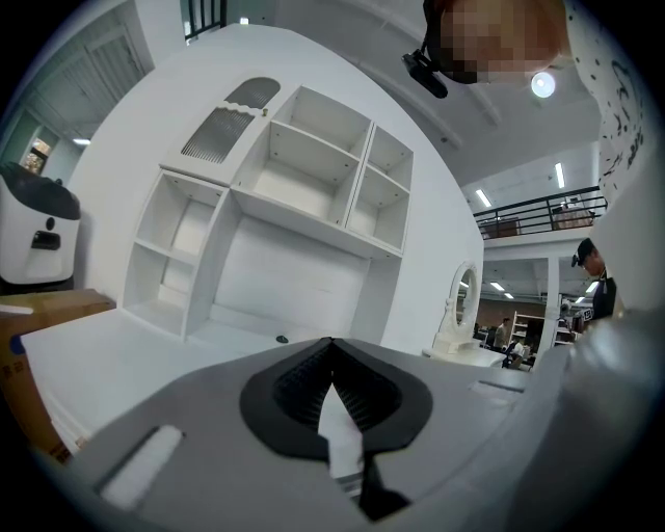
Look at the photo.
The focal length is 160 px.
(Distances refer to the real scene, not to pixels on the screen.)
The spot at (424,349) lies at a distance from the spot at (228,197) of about 151.3 cm.
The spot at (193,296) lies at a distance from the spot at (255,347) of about 27.4 cm.
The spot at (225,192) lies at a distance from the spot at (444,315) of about 163.7 cm.
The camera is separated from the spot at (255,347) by 49.4 cm.
